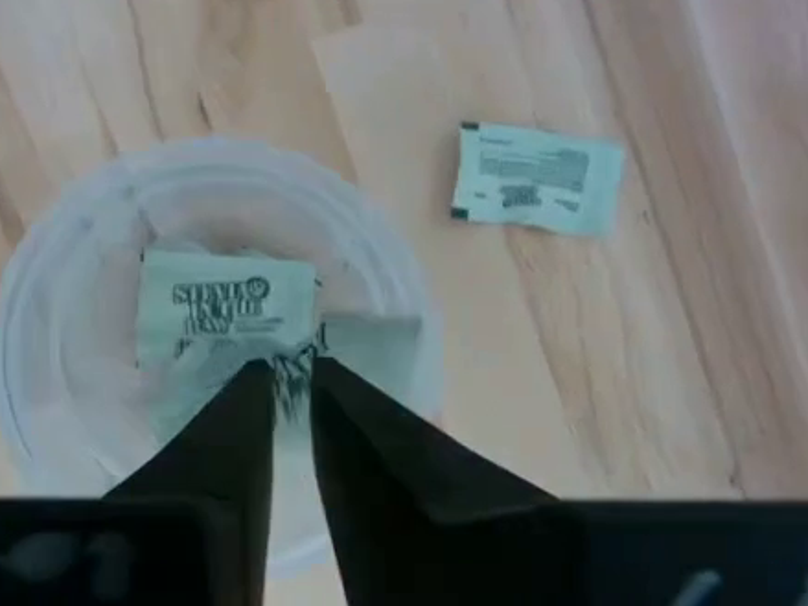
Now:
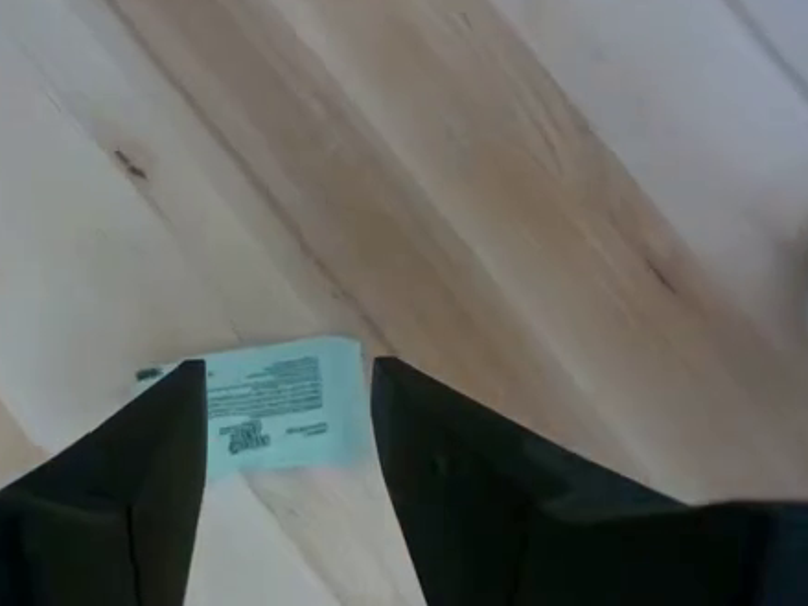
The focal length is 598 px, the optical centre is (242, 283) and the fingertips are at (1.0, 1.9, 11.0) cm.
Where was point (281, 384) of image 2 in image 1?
[559, 165]
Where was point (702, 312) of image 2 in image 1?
out of view
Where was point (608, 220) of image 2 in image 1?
out of view
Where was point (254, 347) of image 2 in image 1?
[548, 133]
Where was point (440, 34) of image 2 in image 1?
out of view
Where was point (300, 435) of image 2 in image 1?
[561, 206]
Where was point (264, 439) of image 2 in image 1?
[537, 200]
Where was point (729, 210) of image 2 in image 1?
out of view
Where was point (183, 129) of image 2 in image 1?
out of view
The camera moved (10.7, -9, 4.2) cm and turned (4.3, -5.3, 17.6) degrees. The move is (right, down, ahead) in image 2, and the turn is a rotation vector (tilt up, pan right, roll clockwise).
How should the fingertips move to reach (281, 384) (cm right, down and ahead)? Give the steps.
In image 1: (559, 165)
Lens distortion: small
Corrected for the turn = (559, 165) rotated by (-4.3, 5.3, -17.6) degrees = (580, 104)
Shift in x = 580 - 281 = 299 px
Pixels from centre = 580 - 242 = 338 px
Depth = (focal length * move right - pixels from centre * move ahead) / shift = (598 * 10.7 - 338 * 4.2) / 299 = (6398.6 - 1419.6) / 299 = 4979 / 299 = 16.7 cm
Right of the camera = (x - centre x) * depth / focal length = (281 - 242) * 16.7 / 598 = 1.1 cm
Down from the camera = (y - centre y) * depth / focal length = (384 - 283) * 16.7 / 598 = 2.8 cm
Offset = (right, down, depth) - fingertips = (1.1, 2.8, 16.7) - (1.0, 1.9, 11.0) = (0.1, 0.9, 5.7) cm
Between the fingers? no
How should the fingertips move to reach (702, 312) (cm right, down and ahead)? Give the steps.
In image 1: out of view, so can't triangulate
Depth by eye ~ 15.6 cm
Right of the camera ~ 12.2 cm
Down from the camera ~ 0.8 cm
Offset = (right, down, depth) - fingertips = (12.2, 0.8, 15.6) - (1.0, 1.9, 11.0) = (11.2, -1.1, 4.6) cm
Between the fingers? no
